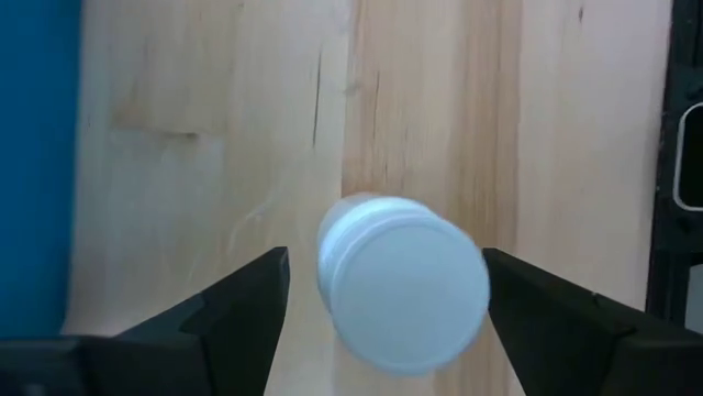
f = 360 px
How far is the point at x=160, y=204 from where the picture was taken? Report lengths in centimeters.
13 cm

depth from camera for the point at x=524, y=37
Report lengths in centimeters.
15 cm

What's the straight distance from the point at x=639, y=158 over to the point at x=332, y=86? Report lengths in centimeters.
14 cm

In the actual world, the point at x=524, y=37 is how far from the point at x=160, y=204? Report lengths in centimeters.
16 cm

